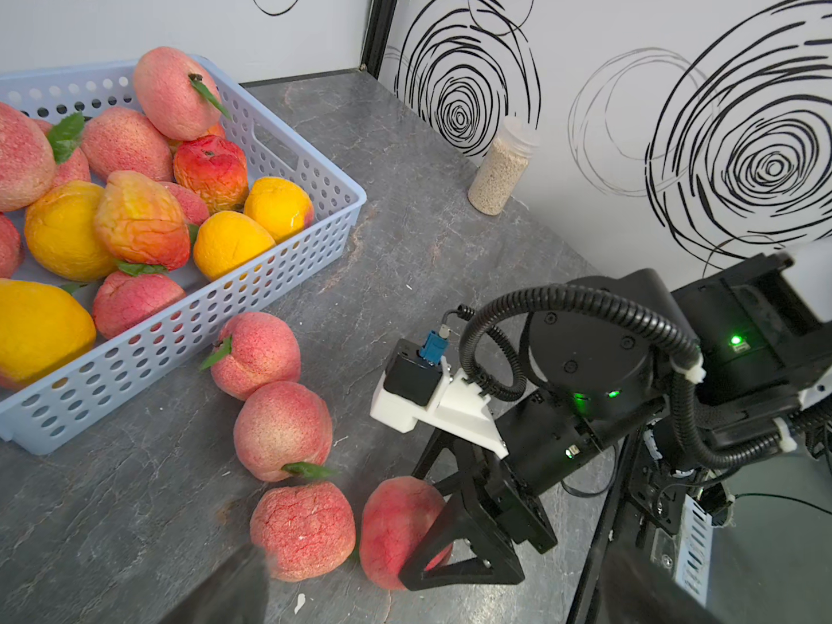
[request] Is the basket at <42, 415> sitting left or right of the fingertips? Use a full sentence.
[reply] Measured against the claw, the basket at <42, 415> lies left.
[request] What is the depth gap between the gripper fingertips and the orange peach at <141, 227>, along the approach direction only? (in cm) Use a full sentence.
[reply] Along the tool axis, the orange peach at <141, 227> sits beyond the tool tip by 22.2 centimetres.
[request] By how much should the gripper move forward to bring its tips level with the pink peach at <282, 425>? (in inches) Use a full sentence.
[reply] Along the tool axis, the pink peach at <282, 425> sits beyond the tool tip by 5.9 inches.
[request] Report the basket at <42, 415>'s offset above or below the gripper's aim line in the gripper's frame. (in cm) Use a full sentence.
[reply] In the gripper's own frame, the vertical correction needed to align with the basket at <42, 415> is 5.5 centimetres down.
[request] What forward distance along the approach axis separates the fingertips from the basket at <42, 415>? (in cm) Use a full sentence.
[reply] In the gripper's forward direction, the gap from the tips to the basket at <42, 415> measures 12.7 centimetres.
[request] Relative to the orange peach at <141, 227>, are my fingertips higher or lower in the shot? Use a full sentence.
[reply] The fingertips are lower in the shot.
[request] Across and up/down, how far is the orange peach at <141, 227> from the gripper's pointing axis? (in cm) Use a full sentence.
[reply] In gripper coordinates, pointing the fingers straight at the orange peach at <141, 227> calls for a shift of 21.2 centimetres left and 3.1 centimetres up.
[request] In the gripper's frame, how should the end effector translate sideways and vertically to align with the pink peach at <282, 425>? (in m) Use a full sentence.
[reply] The sideways and vertical offset from the gripper's axis to the pink peach at <282, 425> is 0.103 metres left and 0.080 metres down.
